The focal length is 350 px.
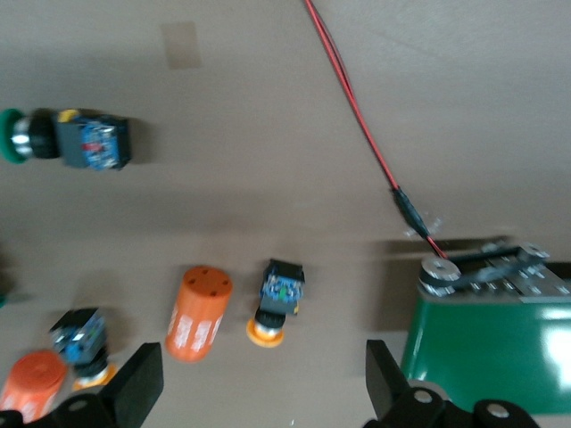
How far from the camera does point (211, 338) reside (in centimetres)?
32.2

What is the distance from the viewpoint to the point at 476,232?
0.326m

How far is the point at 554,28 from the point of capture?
251mm

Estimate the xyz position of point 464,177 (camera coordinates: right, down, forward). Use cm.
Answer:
(15.4, -3.5, 30.0)

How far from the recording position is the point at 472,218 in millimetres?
319

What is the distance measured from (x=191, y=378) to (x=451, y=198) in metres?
0.339

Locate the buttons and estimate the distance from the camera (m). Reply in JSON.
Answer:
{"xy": [277, 301], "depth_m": 0.316}

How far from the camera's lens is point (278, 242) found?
0.320m

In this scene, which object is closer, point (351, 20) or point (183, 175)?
point (351, 20)

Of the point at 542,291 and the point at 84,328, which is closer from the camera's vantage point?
the point at 542,291

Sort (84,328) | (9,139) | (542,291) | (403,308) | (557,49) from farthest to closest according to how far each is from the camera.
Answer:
(403,308) > (84,328) > (542,291) > (557,49) > (9,139)

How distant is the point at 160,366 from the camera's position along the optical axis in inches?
5.81

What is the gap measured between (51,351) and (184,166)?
26.3 cm

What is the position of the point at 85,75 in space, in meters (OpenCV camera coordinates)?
(-0.146, -0.103, 0.246)

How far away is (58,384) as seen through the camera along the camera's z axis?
35.1 cm

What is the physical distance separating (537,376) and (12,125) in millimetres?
483

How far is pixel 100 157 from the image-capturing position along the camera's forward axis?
0.248 metres
